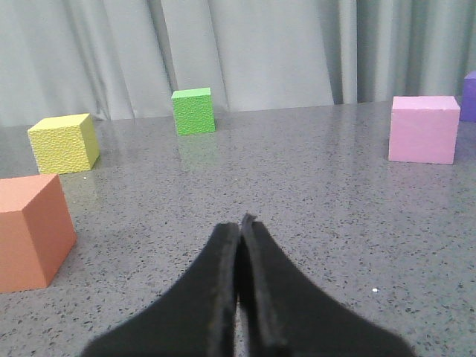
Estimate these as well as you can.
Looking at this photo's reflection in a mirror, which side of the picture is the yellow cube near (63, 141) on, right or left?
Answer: right
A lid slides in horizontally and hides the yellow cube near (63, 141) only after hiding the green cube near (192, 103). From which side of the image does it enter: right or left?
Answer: right
